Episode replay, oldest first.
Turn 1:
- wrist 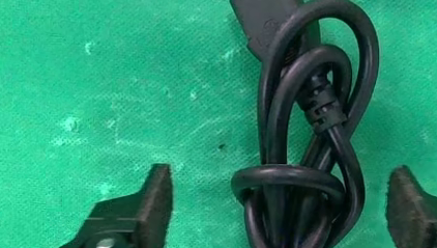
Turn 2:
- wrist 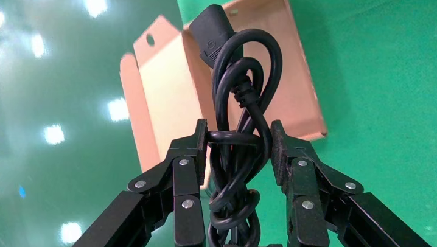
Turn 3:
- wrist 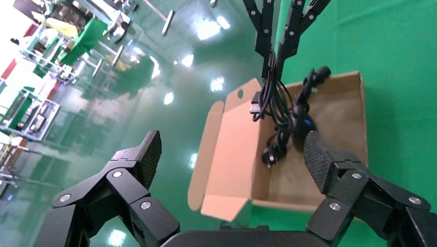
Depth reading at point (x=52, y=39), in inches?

163.9 inches

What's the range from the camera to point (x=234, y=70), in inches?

69.6 inches

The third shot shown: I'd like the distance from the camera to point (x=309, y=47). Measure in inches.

19.9 inches

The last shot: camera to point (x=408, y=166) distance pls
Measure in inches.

12.5 inches

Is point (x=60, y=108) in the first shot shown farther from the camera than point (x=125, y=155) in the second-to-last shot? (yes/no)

no

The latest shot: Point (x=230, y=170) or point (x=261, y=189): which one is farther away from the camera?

point (x=230, y=170)

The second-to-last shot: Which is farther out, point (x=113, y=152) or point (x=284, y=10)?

point (x=113, y=152)

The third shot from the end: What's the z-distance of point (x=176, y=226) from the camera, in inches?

7.5 inches

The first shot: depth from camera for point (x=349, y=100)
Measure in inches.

6.1 inches

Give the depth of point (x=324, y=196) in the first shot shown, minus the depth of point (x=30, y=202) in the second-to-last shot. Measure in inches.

-23.7 inches

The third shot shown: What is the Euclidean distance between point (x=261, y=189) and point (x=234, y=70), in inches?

57.3 inches

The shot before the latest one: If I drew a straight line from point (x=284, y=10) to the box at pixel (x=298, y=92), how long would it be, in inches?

5.2 inches

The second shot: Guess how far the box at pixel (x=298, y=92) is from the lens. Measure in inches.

16.4 inches

